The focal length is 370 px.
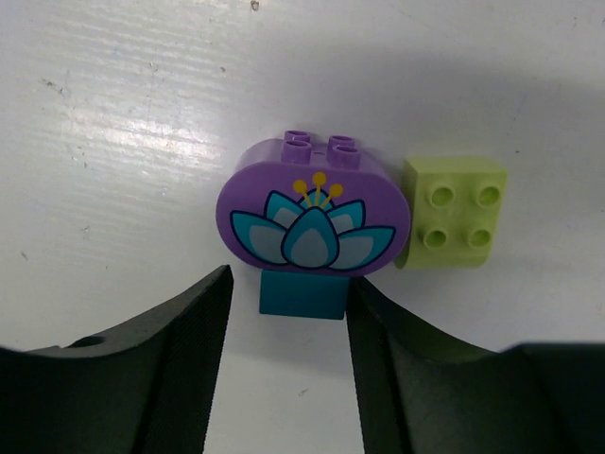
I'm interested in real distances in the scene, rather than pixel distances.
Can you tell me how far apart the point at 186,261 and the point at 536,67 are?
0.495ft

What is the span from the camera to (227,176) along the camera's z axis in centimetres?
14.3

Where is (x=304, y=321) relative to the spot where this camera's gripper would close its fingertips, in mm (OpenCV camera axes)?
(8, 25, 24)

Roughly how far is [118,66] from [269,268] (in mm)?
87

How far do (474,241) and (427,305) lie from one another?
4.8cm

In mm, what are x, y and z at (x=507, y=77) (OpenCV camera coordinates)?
(71, -52, 126)

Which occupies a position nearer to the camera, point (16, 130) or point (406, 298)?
point (16, 130)

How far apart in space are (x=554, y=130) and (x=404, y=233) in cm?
7.2

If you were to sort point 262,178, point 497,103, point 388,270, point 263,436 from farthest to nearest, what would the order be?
point 263,436 > point 388,270 > point 497,103 > point 262,178

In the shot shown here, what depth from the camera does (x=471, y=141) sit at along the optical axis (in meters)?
0.136

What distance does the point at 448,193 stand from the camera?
0.124 metres

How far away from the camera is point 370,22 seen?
0.119 meters

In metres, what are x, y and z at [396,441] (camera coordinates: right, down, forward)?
(0.019, 0.042, 0.073)

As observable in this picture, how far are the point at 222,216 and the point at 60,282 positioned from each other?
0.338 feet

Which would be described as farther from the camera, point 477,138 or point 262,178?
point 477,138

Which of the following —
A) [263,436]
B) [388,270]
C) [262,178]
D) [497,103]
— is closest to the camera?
[262,178]

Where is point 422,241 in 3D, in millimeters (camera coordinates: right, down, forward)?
(43, 4, 131)

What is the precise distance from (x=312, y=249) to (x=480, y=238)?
0.062 metres

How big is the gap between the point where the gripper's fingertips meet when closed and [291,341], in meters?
0.047

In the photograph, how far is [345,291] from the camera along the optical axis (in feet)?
0.418

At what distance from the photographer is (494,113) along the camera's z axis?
131 mm

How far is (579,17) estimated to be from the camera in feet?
0.388

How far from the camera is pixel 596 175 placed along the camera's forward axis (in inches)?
5.54

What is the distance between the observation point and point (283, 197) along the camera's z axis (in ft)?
0.369

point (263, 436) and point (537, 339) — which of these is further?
point (263, 436)

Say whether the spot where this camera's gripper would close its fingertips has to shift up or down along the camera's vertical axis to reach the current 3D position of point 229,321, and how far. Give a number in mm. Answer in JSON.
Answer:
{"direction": "down", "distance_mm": 25}

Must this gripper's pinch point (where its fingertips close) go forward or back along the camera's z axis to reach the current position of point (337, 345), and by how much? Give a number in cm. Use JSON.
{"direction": "forward", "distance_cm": 3.0}
